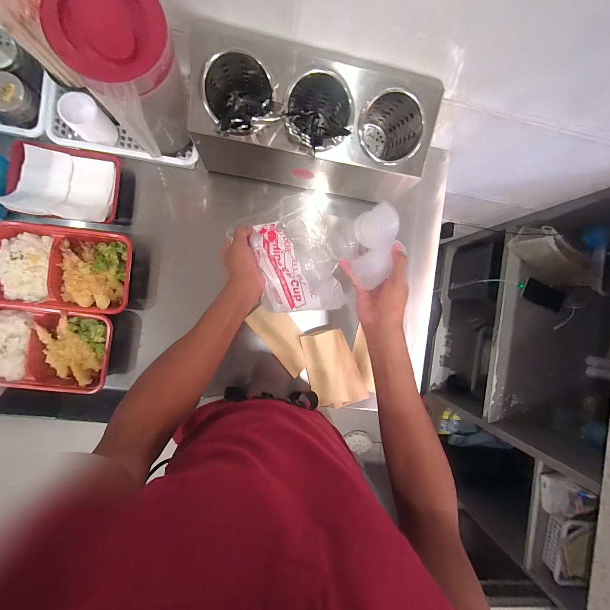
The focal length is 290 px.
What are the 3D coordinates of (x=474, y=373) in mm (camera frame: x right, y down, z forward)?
(735, 295, 1238)

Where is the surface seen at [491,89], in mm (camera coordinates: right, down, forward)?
(338, -390, 516)

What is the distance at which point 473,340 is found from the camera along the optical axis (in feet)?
4.158

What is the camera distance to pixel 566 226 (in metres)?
0.934

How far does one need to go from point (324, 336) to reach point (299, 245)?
20.7 centimetres

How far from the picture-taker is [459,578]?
287mm

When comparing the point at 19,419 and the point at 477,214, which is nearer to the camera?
the point at 477,214

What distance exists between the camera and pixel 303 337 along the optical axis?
572mm

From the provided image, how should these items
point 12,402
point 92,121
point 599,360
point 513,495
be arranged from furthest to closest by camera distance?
point 12,402 > point 599,360 > point 513,495 > point 92,121

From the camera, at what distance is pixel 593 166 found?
624 mm

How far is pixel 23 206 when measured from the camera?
0.482 m

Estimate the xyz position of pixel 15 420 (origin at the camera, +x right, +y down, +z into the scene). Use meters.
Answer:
(-1.297, 0.518, 1.280)

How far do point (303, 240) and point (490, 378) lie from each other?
943 mm

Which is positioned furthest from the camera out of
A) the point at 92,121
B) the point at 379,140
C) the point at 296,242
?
the point at 379,140

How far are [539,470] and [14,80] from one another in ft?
4.694

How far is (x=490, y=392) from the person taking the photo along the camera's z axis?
100.2 centimetres

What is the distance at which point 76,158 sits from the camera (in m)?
0.519

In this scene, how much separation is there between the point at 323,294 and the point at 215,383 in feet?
1.043

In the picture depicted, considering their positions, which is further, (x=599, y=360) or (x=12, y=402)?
(x=12, y=402)

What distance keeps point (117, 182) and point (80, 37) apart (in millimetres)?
215

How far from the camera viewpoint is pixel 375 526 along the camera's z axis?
233 millimetres

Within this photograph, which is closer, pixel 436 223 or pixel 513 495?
pixel 436 223

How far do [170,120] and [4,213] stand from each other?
357 mm
